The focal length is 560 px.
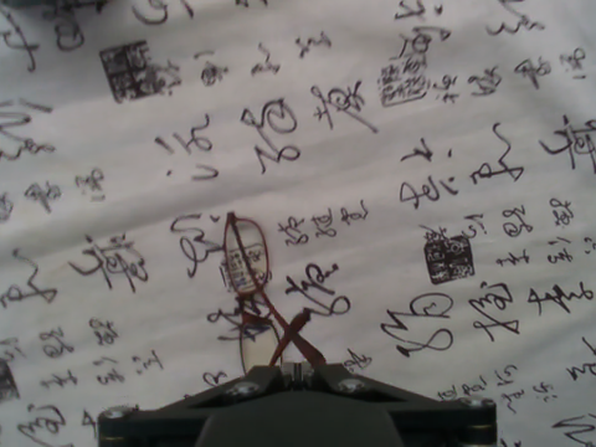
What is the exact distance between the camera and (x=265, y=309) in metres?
0.370

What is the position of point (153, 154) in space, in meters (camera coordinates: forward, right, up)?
(0.345, -0.088, 0.042)

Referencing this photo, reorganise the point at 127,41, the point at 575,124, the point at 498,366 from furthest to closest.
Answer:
the point at 498,366 > the point at 575,124 > the point at 127,41

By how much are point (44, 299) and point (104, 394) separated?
73 millimetres

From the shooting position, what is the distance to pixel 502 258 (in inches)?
14.71

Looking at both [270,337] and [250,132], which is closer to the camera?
[250,132]

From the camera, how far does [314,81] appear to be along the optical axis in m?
0.343

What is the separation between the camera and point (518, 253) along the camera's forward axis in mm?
374

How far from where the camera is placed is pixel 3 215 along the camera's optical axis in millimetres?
346

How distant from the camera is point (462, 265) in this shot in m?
0.373

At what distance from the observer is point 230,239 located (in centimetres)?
35.9

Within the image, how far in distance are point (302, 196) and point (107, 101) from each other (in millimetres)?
130

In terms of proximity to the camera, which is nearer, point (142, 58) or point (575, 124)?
point (142, 58)

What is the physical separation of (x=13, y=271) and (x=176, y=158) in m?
0.124

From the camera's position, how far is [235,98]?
342 mm

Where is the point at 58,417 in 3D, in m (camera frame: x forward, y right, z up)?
(0.374, -0.157, -0.127)

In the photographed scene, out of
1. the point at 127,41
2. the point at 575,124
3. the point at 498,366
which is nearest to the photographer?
the point at 127,41

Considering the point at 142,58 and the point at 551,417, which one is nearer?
the point at 142,58

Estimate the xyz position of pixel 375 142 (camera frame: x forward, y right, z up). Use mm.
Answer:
(352, 49, 51)

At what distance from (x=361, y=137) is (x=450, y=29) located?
8.3cm

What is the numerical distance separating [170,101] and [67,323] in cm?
15.6

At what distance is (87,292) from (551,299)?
1.008 feet

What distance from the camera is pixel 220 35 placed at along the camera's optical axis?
0.333 m
